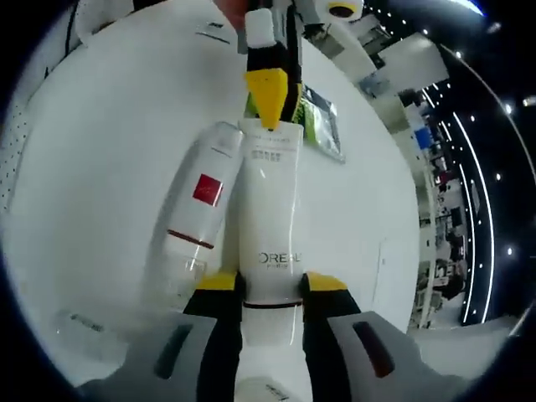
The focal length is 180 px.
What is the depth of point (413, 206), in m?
0.576
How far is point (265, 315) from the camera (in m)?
0.118
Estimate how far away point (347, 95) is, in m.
0.351
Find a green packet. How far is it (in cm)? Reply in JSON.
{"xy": [315, 115], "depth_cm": 22.7}
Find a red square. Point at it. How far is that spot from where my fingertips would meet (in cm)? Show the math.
Where the fingertips would meet: pixel (285, 269), depth ≈ 12.8 cm
Red square: pixel (209, 188), depth ≈ 10.4 cm
Ahead = object depth - fingertip depth = 10.4 - 12.8 = -2.4 cm
Right of the fingertips ≈ -4.9 cm
Down from the fingertips ≈ -6.1 cm
Distance = √(ahead² + right² + down²) = √((-2.4)² + (-4.9)² + (-6.1)²) = 8.2 cm
